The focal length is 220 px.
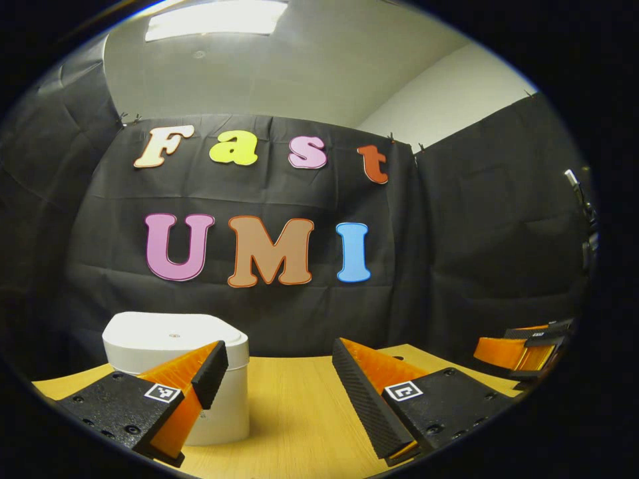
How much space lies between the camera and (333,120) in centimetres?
202.7

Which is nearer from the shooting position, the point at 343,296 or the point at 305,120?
the point at 343,296

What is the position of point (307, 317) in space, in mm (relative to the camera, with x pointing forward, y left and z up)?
(784, 37, -348)

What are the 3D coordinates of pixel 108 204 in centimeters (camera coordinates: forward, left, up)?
(56.3, 91.8, 18.7)

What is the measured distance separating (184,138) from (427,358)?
1.538 metres

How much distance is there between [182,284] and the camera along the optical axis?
64.3 cm

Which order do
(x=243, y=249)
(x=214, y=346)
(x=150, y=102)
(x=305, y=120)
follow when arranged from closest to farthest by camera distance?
(x=214, y=346) < (x=243, y=249) < (x=305, y=120) < (x=150, y=102)

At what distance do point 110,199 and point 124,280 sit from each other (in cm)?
43.4

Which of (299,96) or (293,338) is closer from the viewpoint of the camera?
(293,338)

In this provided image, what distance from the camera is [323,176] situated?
2.992 ft

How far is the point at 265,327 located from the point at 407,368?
745 millimetres

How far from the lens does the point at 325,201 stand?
2.914 feet

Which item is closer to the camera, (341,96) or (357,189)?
(357,189)

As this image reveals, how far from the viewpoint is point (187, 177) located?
0.724 metres

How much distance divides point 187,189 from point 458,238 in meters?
1.197

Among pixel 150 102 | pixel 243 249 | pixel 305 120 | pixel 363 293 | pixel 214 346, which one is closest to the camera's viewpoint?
pixel 214 346

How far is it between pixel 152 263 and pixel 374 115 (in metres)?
2.437

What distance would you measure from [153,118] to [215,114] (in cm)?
41.2

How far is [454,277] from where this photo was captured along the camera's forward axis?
79.8cm

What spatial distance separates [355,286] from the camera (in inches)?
33.77

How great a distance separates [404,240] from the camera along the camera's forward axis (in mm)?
945

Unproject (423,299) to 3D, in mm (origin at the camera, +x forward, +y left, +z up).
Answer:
(914, -526, -323)

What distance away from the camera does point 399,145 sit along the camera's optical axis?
42.47 inches
